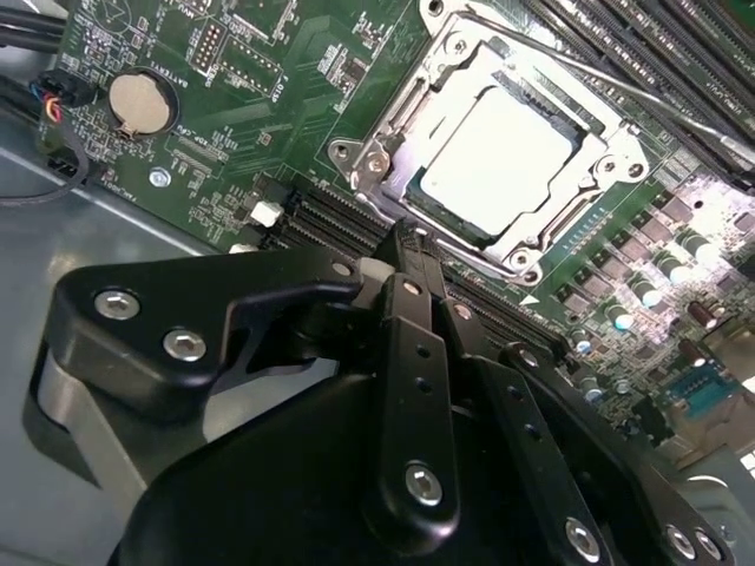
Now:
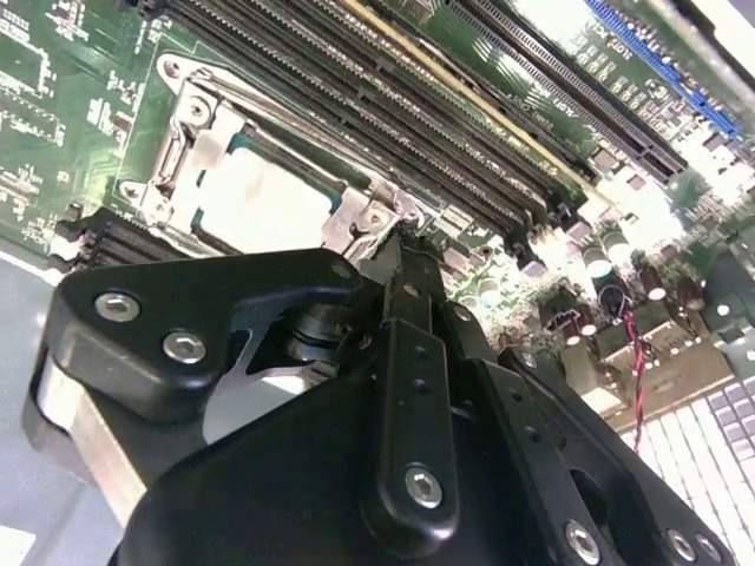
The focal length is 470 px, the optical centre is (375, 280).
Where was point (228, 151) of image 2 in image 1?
[476, 94]
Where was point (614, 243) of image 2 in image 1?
out of view
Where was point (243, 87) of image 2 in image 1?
[506, 24]
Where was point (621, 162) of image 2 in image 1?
out of view
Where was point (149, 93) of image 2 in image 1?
[397, 36]
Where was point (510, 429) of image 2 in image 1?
on the gripper
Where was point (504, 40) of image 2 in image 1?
out of view
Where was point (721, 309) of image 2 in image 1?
out of view
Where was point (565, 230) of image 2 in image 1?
out of view
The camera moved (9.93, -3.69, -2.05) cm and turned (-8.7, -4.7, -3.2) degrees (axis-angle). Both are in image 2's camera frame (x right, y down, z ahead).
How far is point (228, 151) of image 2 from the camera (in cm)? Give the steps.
Same point in image 1: (476, 94)
Lens distortion: small
Without the rotation = (476, 94) rotated by (8.7, 4.7, 3.2) degrees = (540, 8)
Disparity in x = 540 - 228 = 312 px
Pixels from centre = 540 - 375 = 165 px
Depth = (focal length * move right - pixels from centre * move ahead) / disparity = (470 * 9.93 - 165 * (-2.05)) / 312 = (4667.1 - (-338.25)) / 312 = 5005.35 / 312 = 16.0 cm
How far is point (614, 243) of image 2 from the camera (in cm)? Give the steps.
Same point in image 1: out of view, so can't triangulate
Depth ≈ 16.5 cm
